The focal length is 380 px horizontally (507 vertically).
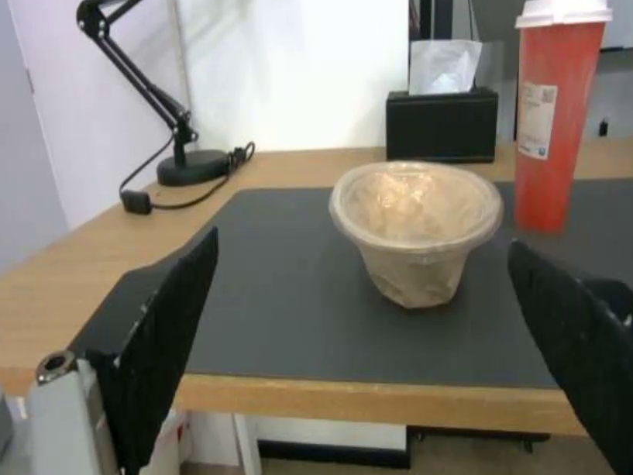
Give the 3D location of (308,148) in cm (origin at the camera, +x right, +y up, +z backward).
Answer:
(-1.7, 15.7, -89.5)

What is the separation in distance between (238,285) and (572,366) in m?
0.337

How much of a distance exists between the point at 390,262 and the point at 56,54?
98.3 cm

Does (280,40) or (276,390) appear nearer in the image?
(276,390)

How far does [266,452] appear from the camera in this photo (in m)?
1.229

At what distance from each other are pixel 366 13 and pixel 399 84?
0.430 ft

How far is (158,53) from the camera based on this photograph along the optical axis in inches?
34.72

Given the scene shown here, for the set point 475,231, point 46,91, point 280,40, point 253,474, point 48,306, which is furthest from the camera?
point 253,474

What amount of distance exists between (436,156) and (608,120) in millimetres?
2161

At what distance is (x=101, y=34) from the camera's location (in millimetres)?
718

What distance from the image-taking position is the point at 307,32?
0.834 m

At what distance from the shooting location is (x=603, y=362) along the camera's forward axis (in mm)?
82

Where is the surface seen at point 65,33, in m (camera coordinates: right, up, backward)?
(-0.580, 0.353, -0.901)

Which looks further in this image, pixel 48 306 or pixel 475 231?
pixel 48 306

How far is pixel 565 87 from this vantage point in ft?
1.203

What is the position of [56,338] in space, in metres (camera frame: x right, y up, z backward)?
(-0.244, -0.071, -0.359)

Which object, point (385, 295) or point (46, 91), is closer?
point (385, 295)

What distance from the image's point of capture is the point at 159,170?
751mm

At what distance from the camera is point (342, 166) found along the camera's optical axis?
2.425 feet

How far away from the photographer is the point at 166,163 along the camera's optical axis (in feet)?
2.536

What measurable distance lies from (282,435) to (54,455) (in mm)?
1239

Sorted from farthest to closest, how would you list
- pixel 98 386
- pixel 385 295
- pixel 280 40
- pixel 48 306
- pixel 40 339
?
pixel 280 40, pixel 48 306, pixel 40 339, pixel 385 295, pixel 98 386

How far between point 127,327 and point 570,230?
0.465 metres
